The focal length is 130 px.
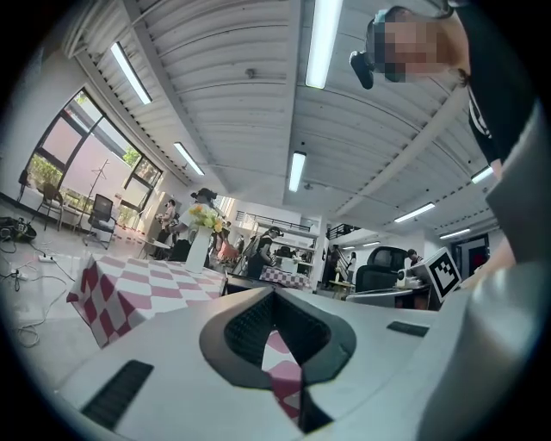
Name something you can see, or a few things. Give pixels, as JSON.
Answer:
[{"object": "table", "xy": [129, 288]}]

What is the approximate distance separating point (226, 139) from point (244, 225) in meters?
3.039

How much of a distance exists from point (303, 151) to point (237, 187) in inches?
109.96

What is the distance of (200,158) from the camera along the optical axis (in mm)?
3084

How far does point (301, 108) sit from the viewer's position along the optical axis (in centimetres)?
150.6

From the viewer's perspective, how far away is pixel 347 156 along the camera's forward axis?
81.99 inches

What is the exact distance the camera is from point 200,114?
1820mm

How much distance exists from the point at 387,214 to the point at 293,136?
3.708 meters

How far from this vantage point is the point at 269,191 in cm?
413.5

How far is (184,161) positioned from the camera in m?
3.406

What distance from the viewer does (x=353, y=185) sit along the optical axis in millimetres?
2799

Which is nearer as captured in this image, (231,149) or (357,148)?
(357,148)

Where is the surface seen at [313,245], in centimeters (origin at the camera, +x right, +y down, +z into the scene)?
(122.0, 85.0, 398.3)

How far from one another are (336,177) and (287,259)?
2.087 meters

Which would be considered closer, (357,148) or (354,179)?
(357,148)

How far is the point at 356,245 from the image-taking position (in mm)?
5007

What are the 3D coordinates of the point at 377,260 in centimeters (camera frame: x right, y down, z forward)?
(75.8, 30.7, 79.4)

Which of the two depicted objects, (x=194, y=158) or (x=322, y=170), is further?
(x=194, y=158)
